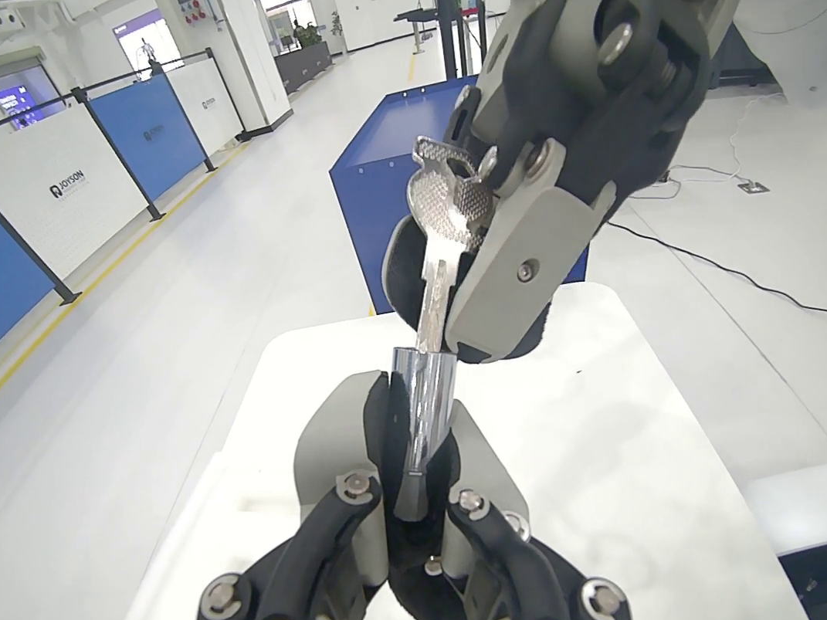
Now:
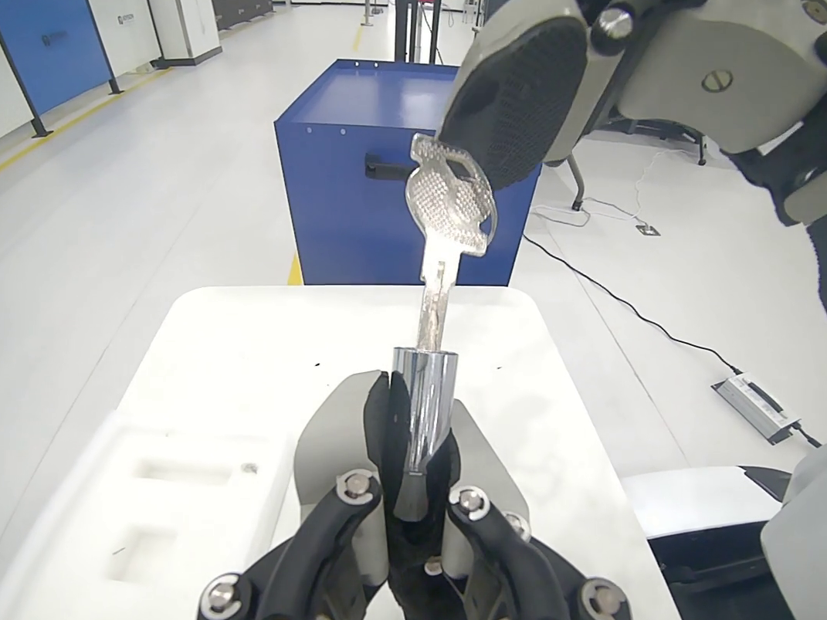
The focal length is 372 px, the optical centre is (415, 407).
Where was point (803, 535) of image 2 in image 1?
out of view
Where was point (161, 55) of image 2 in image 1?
[243, 128]
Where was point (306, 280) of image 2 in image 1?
[378, 310]
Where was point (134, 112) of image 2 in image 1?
[228, 184]
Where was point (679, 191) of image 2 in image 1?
[784, 138]
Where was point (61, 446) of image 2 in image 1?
[193, 481]
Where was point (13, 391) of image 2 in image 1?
[154, 437]
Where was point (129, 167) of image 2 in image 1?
[229, 233]
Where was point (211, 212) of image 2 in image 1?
[299, 260]
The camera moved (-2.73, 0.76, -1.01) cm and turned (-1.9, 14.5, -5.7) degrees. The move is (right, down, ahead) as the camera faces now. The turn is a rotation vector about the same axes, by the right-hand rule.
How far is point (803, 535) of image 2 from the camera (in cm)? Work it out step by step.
In image 1: out of view, so can't triangulate
Estimated depth ≈ 31.4 cm
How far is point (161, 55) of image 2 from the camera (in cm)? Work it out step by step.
In image 1: (243, 128)
Lens distortion: too large to triangulate
Estimated depth ≈ 410.2 cm
